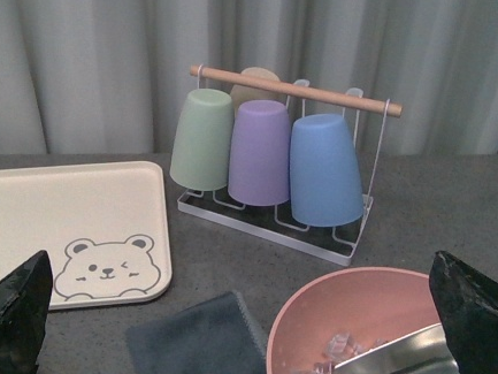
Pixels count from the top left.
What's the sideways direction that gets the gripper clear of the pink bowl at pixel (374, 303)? Left.
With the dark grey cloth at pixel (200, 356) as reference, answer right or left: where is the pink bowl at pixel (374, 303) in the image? Right.
